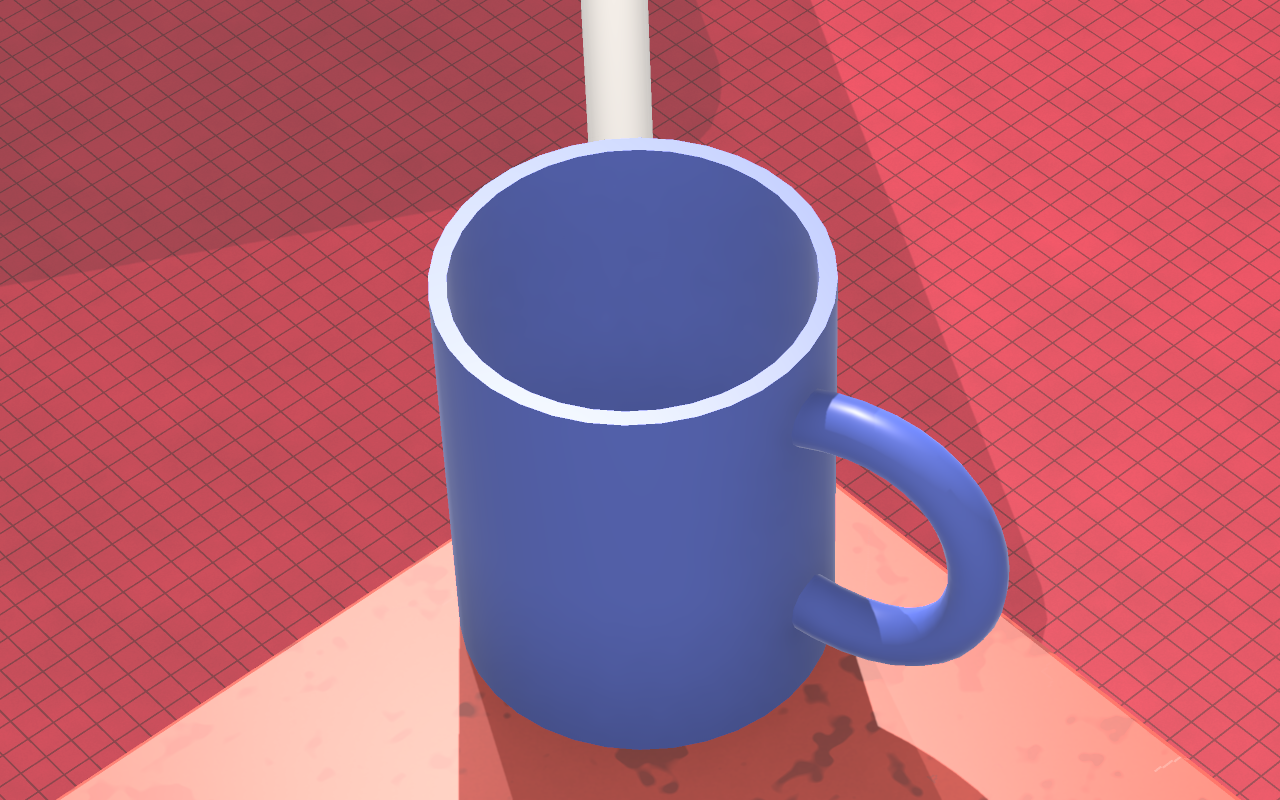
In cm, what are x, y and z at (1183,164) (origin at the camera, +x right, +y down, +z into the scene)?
(26.5, -11.5, 188.9)

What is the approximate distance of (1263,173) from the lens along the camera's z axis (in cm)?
188.3

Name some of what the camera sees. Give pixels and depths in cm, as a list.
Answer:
- mug (678, 508): 61.9 cm

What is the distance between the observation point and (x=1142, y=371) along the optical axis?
1.79 meters

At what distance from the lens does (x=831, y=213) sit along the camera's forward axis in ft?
6.14

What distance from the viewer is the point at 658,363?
0.68m

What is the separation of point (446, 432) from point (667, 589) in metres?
0.04

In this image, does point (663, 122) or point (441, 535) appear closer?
point (441, 535)

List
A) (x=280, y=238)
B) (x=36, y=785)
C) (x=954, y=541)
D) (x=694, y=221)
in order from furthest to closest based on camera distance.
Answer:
(x=280, y=238) > (x=36, y=785) > (x=694, y=221) > (x=954, y=541)

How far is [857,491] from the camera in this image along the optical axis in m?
1.75

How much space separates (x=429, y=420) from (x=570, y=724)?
112.8 centimetres

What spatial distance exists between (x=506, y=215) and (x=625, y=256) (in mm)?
28

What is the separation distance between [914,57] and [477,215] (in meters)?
1.33

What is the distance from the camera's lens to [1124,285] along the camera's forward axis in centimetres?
183.3

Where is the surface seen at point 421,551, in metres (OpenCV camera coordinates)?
(-0.097, 0.068, 1.730)

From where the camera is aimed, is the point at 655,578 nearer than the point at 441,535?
Yes

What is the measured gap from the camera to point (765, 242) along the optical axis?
65.0cm

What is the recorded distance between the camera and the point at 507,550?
2.090ft
